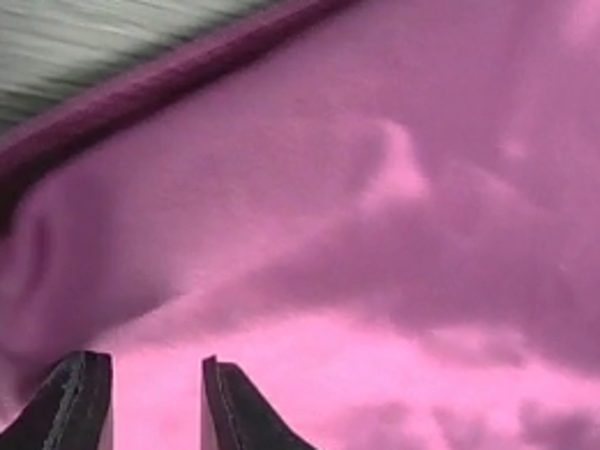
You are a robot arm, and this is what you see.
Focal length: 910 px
Q: Tell me the distance between the camera and the spot at [345, 86]. In inches, please. Tell me briefly.
A: 6.9 inches.
Q: If I'm looking through this camera, how far away is the spot at [181, 349] (inches)? Tell me briefly.
A: Close to 7.4 inches.
Q: Between the spot at [589, 146] and the spot at [17, 331], how far is it (inches)? Tell me briefly.
A: Just about 5.6 inches.
Q: What is the distance between the camera and the spot at [17, 331] (inches)? Tell me briefly.
A: That's 6.3 inches.
Q: Which is the far one, the spot at [531, 93] or the spot at [84, 84]? Tell me briefly.
A: I'd go with the spot at [531, 93].
Q: Give an estimate of the distance between the spot at [345, 86] and the spot at [84, 84]. In inches, please. Tell me briefly.
A: Straight line: 2.1 inches.
